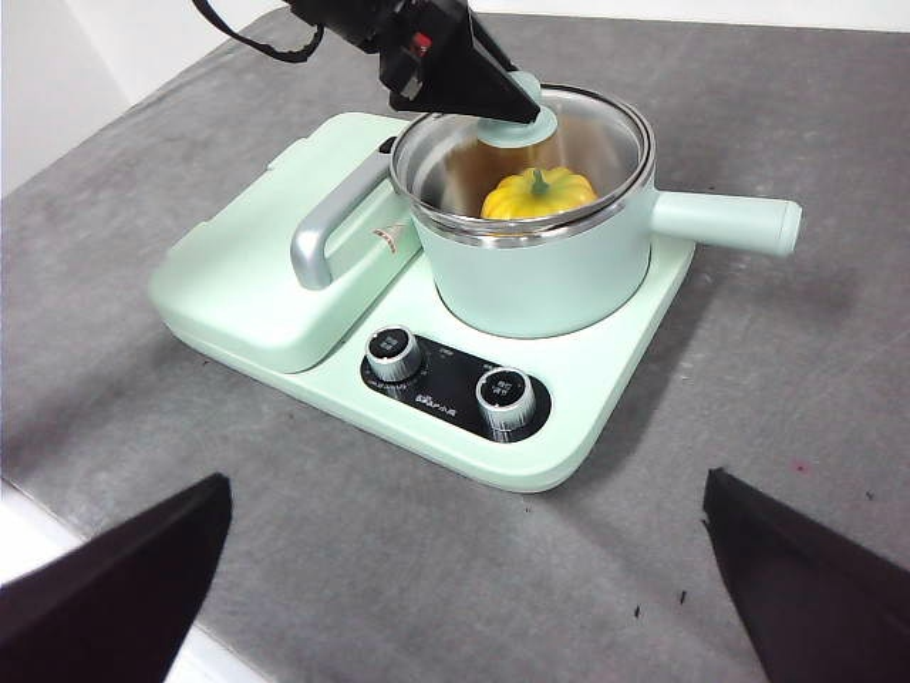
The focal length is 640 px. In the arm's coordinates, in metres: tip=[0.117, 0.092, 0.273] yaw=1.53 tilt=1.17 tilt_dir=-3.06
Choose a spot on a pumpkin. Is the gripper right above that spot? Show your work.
Pumpkin: at (541, 192)
Spot straight below the gripper: below the image
Error right in the image ≈ 0.013 m
Error up in the image ≈ 0.309 m
Image right, in the arm's axes = (cos(yaw), sin(yaw)) = (cos(1.53), sin(1.53)) = (0.041, 0.999)
Image up, in the arm's axes = (-sin(yaw), cos(yaw)) = (-0.999, 0.041)
Move = error right · image right + error up · image up = 0.013 · (0.041, 0.999) + 0.309 · (-0.999, 0.041) = (-0.308, 0.026) m
New position = tip + move = (0.117, 0.092) + (-0.308, 0.026) = (-0.191, 0.118) m
Distance to move = √((-0.308)² + 0.026²) = 0.309 m
Lined up (within 0.02 m)? 0.309 ≥ 0.02, so no
